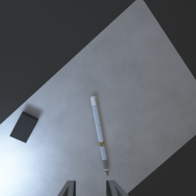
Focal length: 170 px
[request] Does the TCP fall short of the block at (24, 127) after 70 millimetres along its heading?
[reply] yes
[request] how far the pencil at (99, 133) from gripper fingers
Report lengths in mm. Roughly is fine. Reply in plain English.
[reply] The Euclidean distance from the gripper fingertips to the pencil at (99, 133) is 160 millimetres.
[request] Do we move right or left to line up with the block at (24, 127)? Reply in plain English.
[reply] Measured against the claw, the block at (24, 127) lies left.
